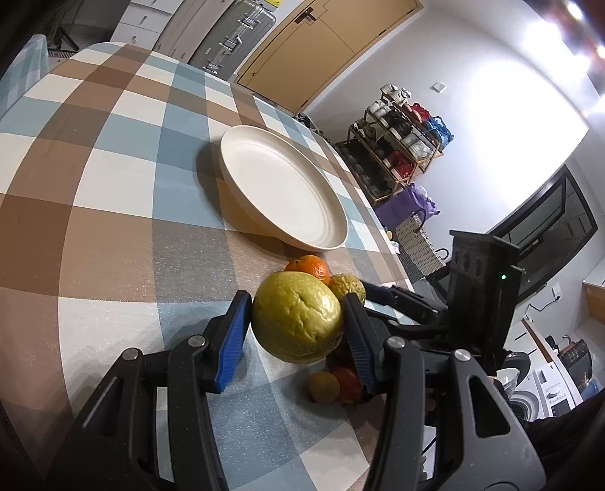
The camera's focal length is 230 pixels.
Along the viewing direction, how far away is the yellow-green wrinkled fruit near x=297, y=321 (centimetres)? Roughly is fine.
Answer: 10 centimetres
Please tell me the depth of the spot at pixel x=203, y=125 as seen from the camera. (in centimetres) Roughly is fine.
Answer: 28 centimetres
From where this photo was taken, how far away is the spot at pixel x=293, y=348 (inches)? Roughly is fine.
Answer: 4 inches
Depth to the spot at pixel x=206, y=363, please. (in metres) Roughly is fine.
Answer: 0.07 metres
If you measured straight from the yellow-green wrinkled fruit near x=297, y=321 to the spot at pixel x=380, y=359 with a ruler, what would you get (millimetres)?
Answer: 43 millimetres
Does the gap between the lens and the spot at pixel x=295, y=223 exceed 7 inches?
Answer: Yes
